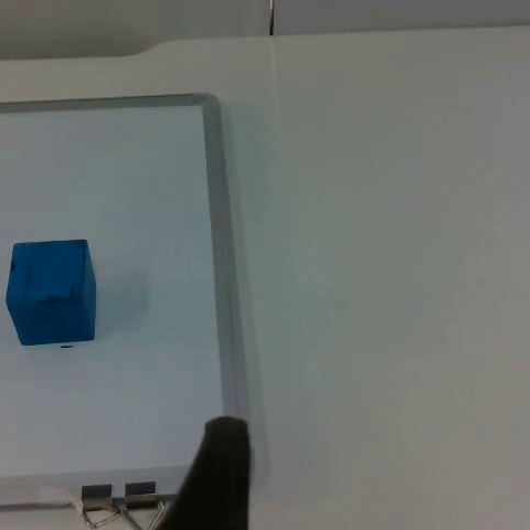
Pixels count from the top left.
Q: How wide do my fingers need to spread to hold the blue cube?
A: Approx. 5.8 cm.
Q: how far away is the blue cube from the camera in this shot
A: Approx. 41.7 cm.
